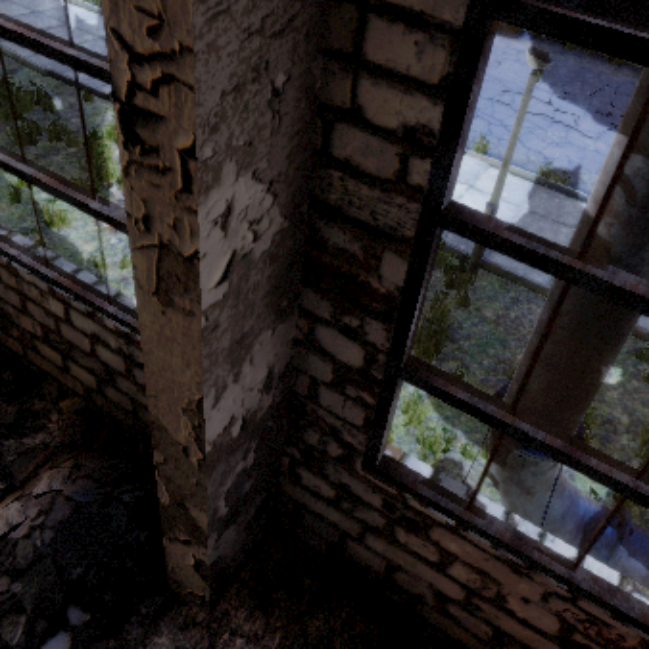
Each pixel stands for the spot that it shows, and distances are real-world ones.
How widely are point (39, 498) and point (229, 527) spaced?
168 cm

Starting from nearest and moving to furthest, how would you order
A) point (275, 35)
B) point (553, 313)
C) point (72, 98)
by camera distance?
1. point (275, 35)
2. point (553, 313)
3. point (72, 98)

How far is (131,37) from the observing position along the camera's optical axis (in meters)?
2.05

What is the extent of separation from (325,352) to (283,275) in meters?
0.67

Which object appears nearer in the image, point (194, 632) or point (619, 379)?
point (194, 632)

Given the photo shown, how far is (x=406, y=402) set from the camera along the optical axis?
6.70m

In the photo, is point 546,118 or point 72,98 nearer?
point 72,98

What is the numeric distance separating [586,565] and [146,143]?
3539 mm

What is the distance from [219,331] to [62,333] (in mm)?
3128

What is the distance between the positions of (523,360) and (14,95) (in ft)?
33.6

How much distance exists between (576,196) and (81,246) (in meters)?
8.13

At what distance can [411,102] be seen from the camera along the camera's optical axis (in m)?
2.48

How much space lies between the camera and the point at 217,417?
3410 mm

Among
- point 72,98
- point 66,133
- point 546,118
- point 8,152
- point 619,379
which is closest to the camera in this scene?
point 8,152

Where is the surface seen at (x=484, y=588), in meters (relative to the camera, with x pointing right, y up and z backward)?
(1.08, -1.71, -4.24)

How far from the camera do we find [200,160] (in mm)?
2235

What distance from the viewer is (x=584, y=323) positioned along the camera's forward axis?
3776 millimetres

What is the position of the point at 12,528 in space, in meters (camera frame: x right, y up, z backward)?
(-2.21, -1.42, -4.90)

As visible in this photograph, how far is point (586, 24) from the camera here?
196cm

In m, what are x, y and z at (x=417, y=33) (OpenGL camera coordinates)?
(0.37, 1.16, -2.29)

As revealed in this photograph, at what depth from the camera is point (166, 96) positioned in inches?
83.5

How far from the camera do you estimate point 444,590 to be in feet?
14.8
